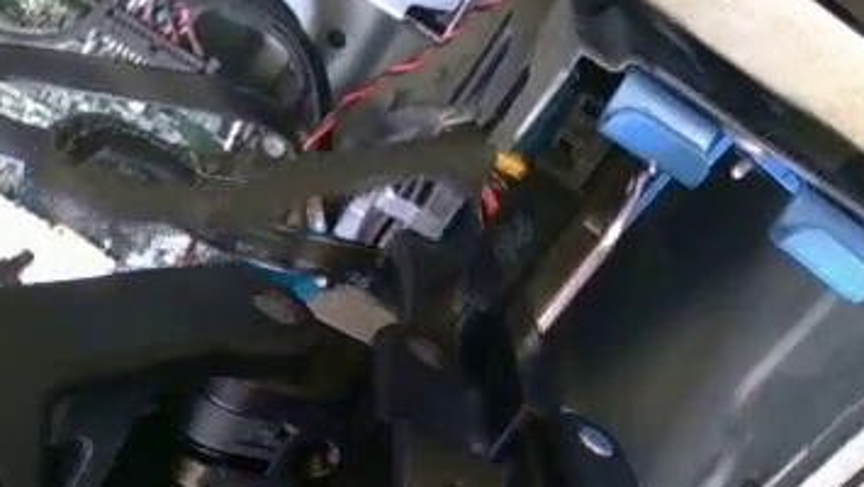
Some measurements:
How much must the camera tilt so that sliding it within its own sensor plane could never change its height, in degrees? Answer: 26 deg.
